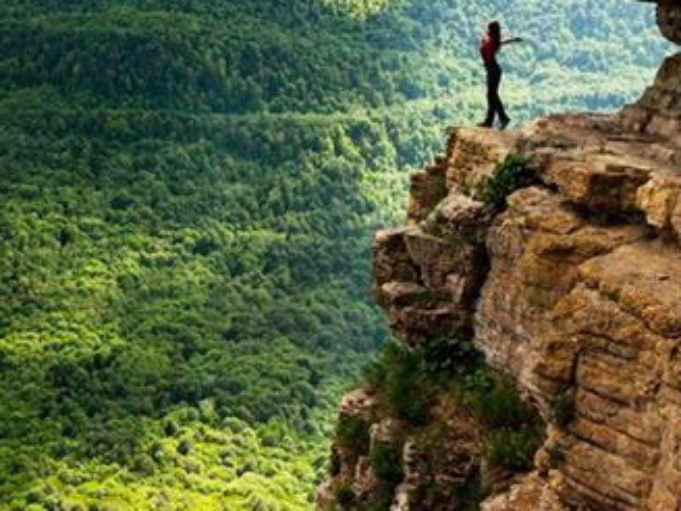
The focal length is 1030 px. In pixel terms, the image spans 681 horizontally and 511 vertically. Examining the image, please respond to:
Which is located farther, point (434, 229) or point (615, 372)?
point (434, 229)

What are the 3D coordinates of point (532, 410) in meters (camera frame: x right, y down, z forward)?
(2.78, 2.25, 15.89)

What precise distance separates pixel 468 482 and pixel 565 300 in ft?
12.4

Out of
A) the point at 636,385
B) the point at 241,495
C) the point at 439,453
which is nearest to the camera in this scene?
the point at 636,385

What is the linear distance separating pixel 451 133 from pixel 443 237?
3865 mm

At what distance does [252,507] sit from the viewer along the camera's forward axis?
232 ft

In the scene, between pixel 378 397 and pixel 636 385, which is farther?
pixel 378 397

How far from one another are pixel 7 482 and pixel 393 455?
2224 inches

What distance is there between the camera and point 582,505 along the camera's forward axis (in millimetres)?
13676

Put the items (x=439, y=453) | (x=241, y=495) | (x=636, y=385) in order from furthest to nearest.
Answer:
(x=241, y=495), (x=439, y=453), (x=636, y=385)

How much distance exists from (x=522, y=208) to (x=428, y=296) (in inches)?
101

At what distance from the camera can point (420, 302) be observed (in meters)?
18.3

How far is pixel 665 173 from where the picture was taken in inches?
600

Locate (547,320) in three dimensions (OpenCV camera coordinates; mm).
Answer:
(2898, 906, 15307)

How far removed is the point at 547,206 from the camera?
16.3 m

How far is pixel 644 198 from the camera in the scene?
581 inches

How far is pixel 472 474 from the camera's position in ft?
54.3

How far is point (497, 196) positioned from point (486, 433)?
3861mm

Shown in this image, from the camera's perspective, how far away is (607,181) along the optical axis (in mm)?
15697

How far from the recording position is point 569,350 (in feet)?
45.7

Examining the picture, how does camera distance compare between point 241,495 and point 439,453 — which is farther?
point 241,495

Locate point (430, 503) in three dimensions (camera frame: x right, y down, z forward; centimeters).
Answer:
(135, 386, 1676)

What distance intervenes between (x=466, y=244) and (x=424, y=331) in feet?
5.55
